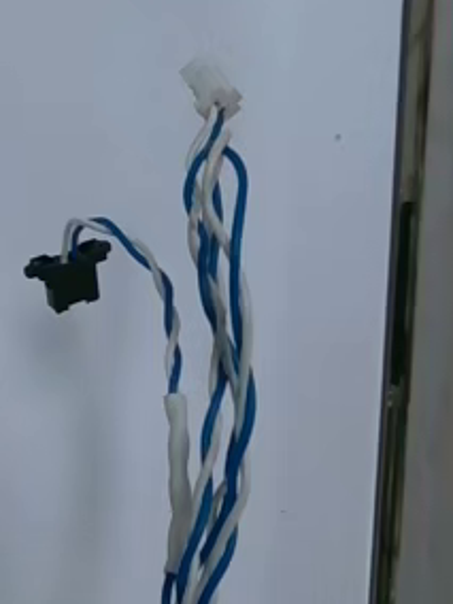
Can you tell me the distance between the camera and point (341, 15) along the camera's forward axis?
178 mm

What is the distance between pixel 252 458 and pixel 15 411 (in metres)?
0.052

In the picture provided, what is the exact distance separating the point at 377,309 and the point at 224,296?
1.29 inches

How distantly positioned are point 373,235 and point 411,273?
1.1cm

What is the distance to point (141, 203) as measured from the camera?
17.6 centimetres

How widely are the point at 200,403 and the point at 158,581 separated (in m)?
0.041

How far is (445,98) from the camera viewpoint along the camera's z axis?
173 mm

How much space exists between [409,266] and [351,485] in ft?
0.160

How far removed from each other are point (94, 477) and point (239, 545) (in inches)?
1.38

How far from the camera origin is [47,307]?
17.5 centimetres

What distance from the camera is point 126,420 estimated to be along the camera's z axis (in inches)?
6.99

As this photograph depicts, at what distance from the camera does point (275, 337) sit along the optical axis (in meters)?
0.180

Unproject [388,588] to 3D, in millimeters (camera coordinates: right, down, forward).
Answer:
(36, 64, 183)

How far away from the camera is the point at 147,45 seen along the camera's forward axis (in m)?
0.175

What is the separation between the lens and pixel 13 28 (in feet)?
0.565

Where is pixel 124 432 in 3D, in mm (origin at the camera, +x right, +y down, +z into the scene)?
(-22, 28, 177)

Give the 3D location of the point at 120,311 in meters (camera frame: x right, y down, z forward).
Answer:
(-0.022, 0.002, 0.176)

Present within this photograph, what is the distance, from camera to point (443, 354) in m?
0.172
